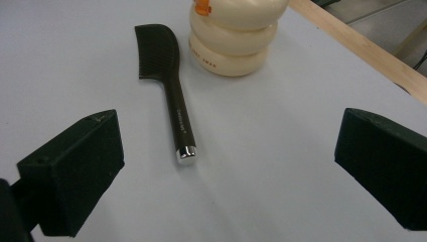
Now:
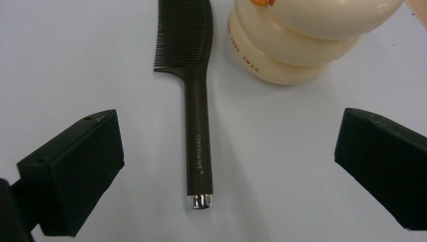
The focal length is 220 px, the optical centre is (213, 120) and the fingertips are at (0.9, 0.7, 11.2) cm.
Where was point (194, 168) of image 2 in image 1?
[179, 130]
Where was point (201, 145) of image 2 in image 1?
[182, 116]
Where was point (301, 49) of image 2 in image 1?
[240, 41]
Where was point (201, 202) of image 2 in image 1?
[187, 152]
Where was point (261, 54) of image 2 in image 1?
[215, 54]
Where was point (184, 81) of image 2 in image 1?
[163, 81]
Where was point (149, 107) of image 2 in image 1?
[138, 103]
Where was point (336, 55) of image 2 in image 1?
[268, 40]
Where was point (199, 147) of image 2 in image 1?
[180, 117]
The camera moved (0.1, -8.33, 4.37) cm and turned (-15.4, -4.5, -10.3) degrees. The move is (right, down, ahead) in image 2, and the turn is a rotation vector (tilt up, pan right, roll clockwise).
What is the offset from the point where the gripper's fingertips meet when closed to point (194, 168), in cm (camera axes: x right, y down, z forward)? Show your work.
Same point in image 1: (179, 130)
Lens distortion: small
With the camera's turn undone = (179, 130) rotated by (15.4, 4.5, 10.3) degrees = (200, 66)
Parallax in y = 66 - 168 = -102 px
Pixels from centre = 66 - 120 = -54 px
Depth = (focal length * move down - pixels from centre * move ahead) / parallax = (220 * (-8.33) - (-54) * 4.37) / (-102) = (-1832.6 - (-235.98)) / (-102) = -1596.62 / (-102) = 15.7 cm
Right of the camera = (x - centre x) * depth / focal length = (194 - 213) * 15.7 / 220 = -1.4 cm
Down from the camera = (y - centre y) * depth / focal length = (168 - 120) * 15.7 / 220 = 3.4 cm
From the fingertips = (right, down, depth) - fingertips = (-1.4, 3.4, 15.7) - (0.9, 0.7, 11.2) = (-2.3, 2.7, 4.5) cm
Between the fingers? no
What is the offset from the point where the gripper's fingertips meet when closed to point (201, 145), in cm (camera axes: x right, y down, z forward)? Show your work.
Same point in image 1: (182, 116)
Lens distortion: small
With the camera's turn undone = (182, 116) rotated by (15.4, 4.5, 10.3) degrees = (205, 51)
Parallax in y = 51 - 145 = -94 px
Pixels from centre = 51 - 120 = -69 px
Depth = (focal length * move down - pixels from centre * move ahead) / parallax = (220 * (-8.33) - (-69) * 4.37) / (-94) = (-1832.6 - (-301.53)) / (-94) = -1531.07 / (-94) = 16.3 cm
Right of the camera = (x - centre x) * depth / focal length = (201 - 213) * 16.3 / 220 = -0.9 cm
Down from the camera = (y - centre y) * depth / focal length = (145 - 120) * 16.3 / 220 = 1.9 cm
From the fingertips = (right, down, depth) - fingertips = (-0.9, 1.9, 16.3) - (0.9, 0.7, 11.2) = (-1.8, 1.2, 5.1) cm
Between the fingers? no
